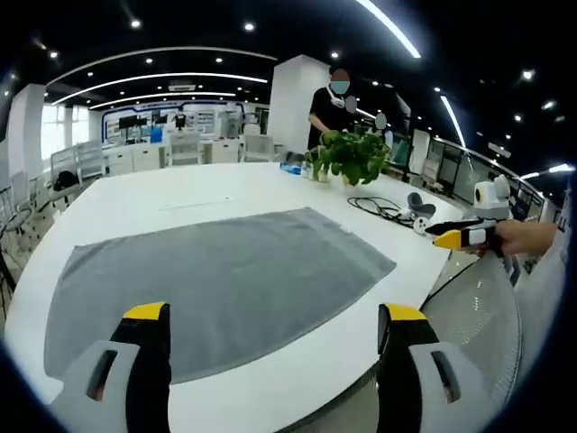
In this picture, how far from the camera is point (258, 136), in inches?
Roughly 111.1 inches.
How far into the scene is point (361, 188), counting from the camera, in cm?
I'd say 97.8 centimeters.
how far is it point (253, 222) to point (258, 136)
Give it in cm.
It's about 269.8 centimeters.
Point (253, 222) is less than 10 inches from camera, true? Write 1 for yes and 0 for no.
0
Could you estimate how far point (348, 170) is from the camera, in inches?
Close to 29.3 inches.
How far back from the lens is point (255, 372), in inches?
I'd say 6.6 inches.
